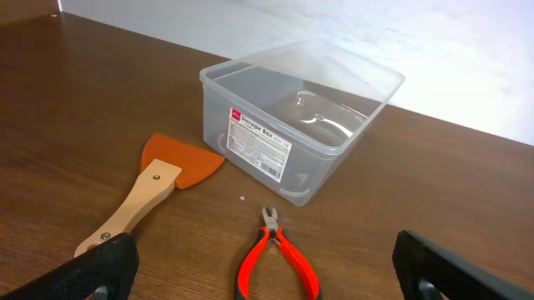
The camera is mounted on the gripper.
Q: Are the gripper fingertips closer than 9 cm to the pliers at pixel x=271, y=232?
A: No
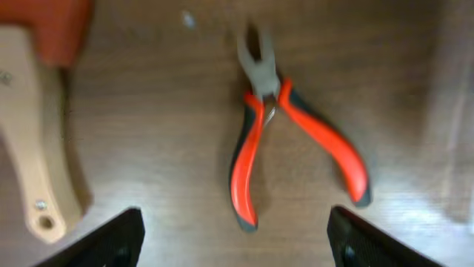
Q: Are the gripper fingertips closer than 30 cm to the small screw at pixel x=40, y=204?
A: Yes
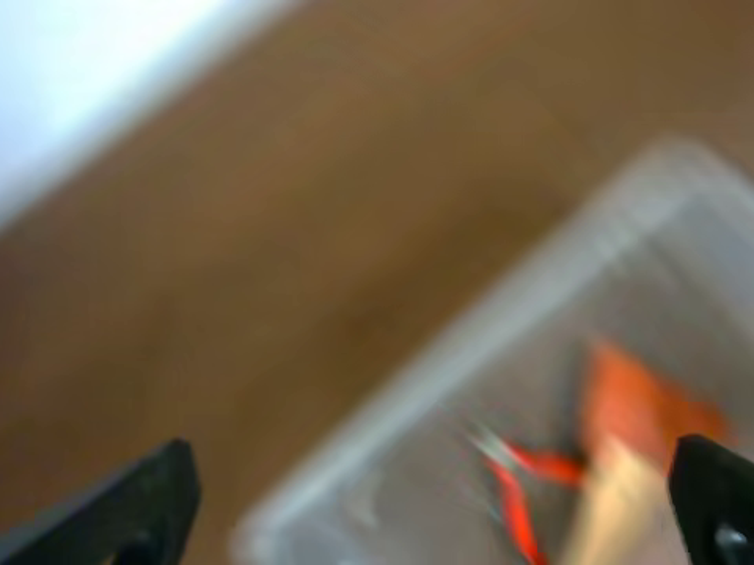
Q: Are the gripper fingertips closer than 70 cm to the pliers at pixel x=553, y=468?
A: Yes
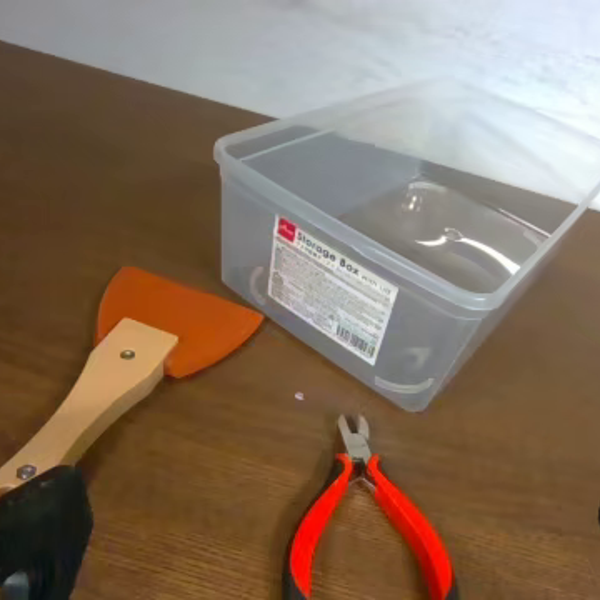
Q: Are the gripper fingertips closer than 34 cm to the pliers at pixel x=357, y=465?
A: Yes
